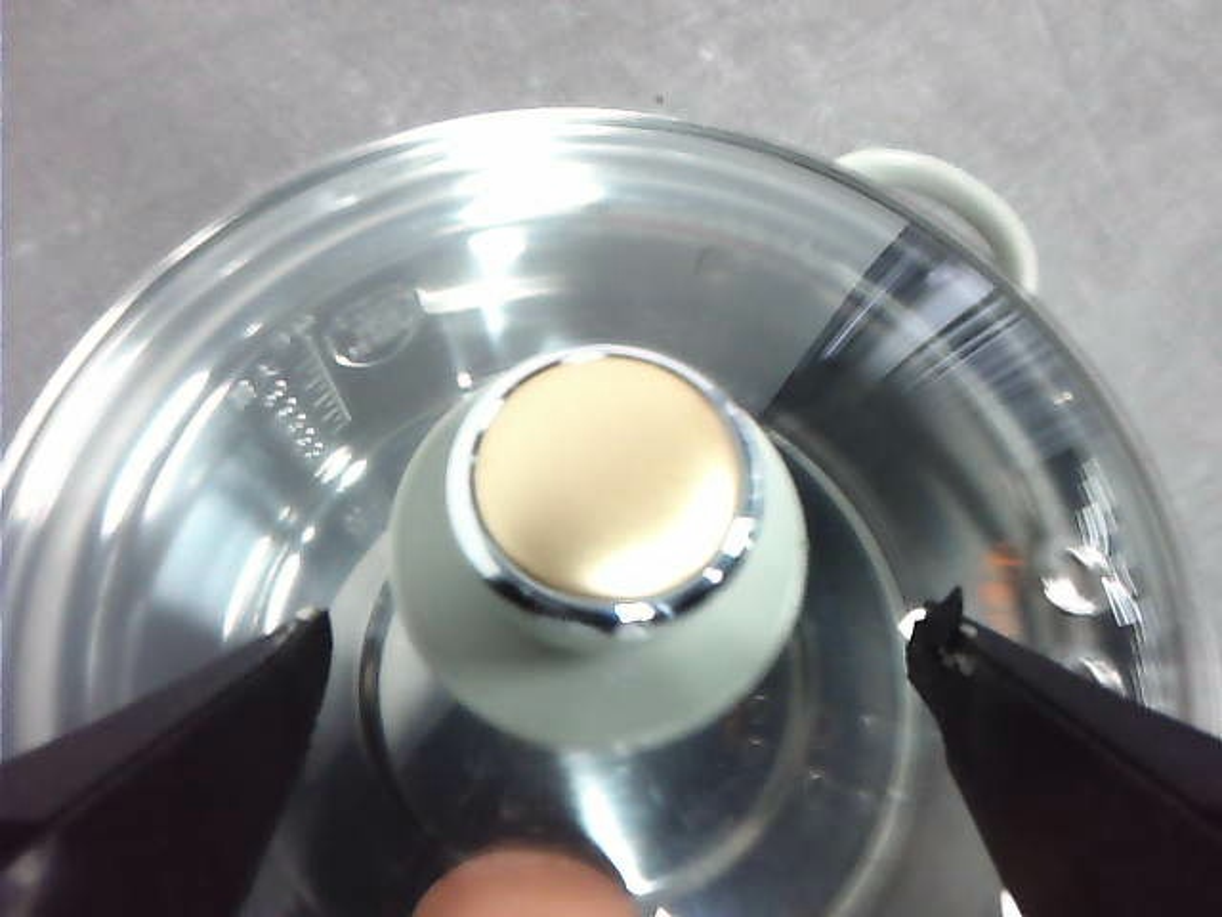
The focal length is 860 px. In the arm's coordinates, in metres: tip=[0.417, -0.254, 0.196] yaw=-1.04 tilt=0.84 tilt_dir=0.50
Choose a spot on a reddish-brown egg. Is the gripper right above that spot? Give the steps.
Reddish-brown egg: at (518, 889)
Spot straight below the gripper: (624, 634)
Error right in the image ≈ -0.021 m
Error up in the image ≈ -0.032 m
Image right, in the arm's axes = (cos(yaw), sin(yaw)) = (cos(-1.04), sin(-1.04)) = (0.506, -0.862)
Image up, in the arm's axes = (-sin(yaw), cos(yaw)) = (0.862, 0.506)
Move = error right × image right + error up × image up = -0.021 × (0.506, -0.862) + (-0.032) × (0.862, 0.506) = (-0.038, 0.002) m
Goal = tip + move = (0.417, -0.254) + (-0.038, 0.002) = (0.379, -0.252) m
Length of the move = √((-0.038)² + 0.002²) = 0.038 m
Lined up (within 0.02 m)? 0.038 ≥ 0.02, so no
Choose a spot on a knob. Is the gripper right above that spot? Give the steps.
Knob: at (608, 480)
Spot straight below the gripper: (624, 634)
Error right in the image ≈ -0.003 m
Error up in the image ≈ 0.021 m
Image right, in the arm's axes = (cos(yaw), sin(yaw)) = (cos(-1.04), sin(-1.04)) = (0.506, -0.862)
Image up, in the arm's axes = (-sin(yaw), cos(yaw)) = (0.862, 0.506)
Move = error right × image right + error up × image up = -0.003 × (0.506, -0.862) + 0.021 × (0.862, 0.506) = (0.017, 0.013) m
Goal = tip + move = (0.417, -0.254) + (0.017, 0.013) = (0.434, -0.241) m
Length of the move = √(0.017² + 0.013²) = 0.021 m
Lined up (within 0.02 m)? 0.021 ≥ 0.02, so no
